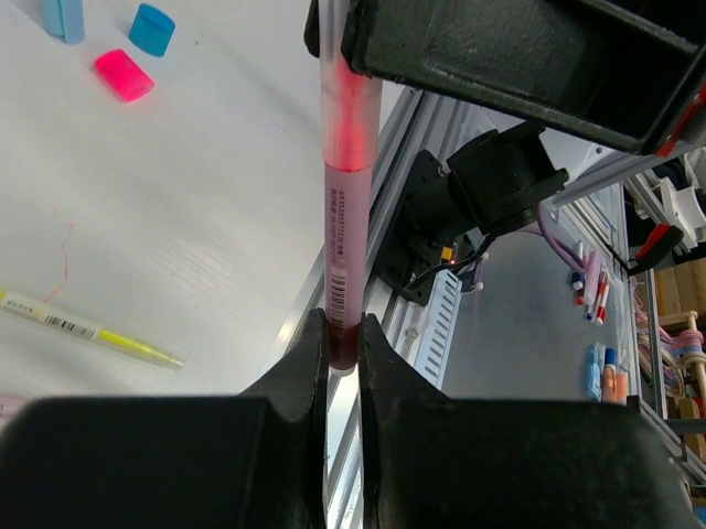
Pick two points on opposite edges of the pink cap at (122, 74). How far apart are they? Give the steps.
Real size ≈ 2.4 cm
Opposite edges: (111, 86), (135, 63)
Apparent size = √((135 - 111)² + (86 - 63)²) = 33 px
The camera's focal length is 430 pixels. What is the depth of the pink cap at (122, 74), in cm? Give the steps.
Distance from the camera = focal length · real size / apparent size = 430 · 2.4 / 33 = 31.3 cm
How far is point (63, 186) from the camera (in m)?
0.263
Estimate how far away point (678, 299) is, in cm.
316.6
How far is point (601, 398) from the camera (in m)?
0.601
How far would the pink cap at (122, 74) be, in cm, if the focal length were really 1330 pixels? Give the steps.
Distance from the camera = focal length · real size / apparent size = 1330 · 2.4 / 33 = 96.7 cm
